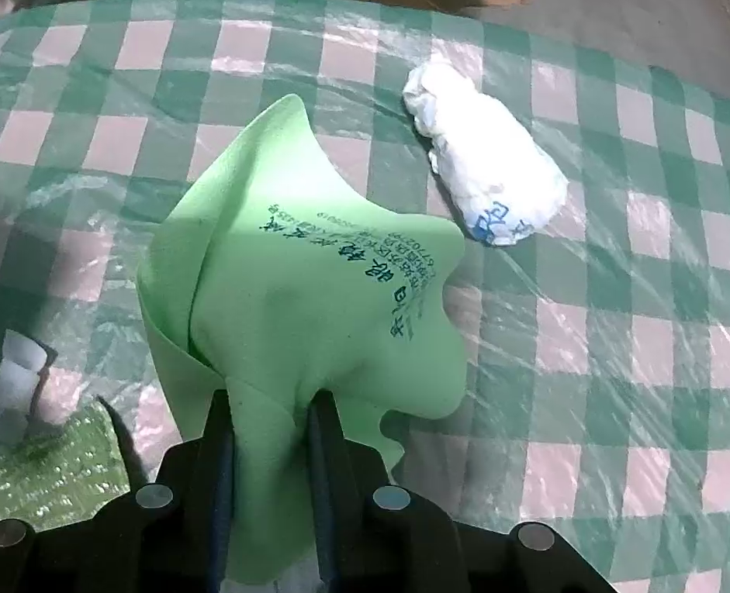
The Euclidean distance from the surface at (621, 55) to the surface at (243, 115) measures 35.4 inches.
The Euclidean distance from the surface at (629, 66) to the surface at (388, 118) measures 6.6 inches.
The Euclidean distance from the surface at (98, 315) to the surface at (608, 284) measures 9.9 inches.
Looking at the surface at (474, 475) and the surface at (629, 66), what sits nearer the lens is the surface at (474, 475).
Of the surface at (388, 118) and the surface at (621, 55), the more distant from the viewpoint is the surface at (621, 55).
The distance from the camera to the surface at (98, 315) is 7.6 inches.
From where the picture was taken, the surface at (243, 115) is about 8.9 inches away.
